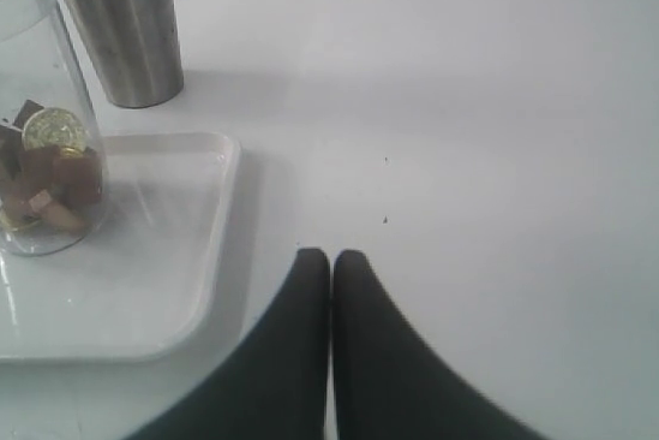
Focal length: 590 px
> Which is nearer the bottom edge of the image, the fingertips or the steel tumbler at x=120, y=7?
The fingertips
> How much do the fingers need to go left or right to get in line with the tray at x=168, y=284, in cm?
Left: 8.4 centimeters
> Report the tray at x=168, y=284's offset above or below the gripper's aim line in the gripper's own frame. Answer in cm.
Down: 10.8 centimeters
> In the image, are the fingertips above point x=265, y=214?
No
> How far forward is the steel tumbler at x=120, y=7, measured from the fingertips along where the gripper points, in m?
0.325 meters
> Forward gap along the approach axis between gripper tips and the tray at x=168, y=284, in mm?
179 millimeters
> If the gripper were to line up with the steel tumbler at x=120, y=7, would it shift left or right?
Left
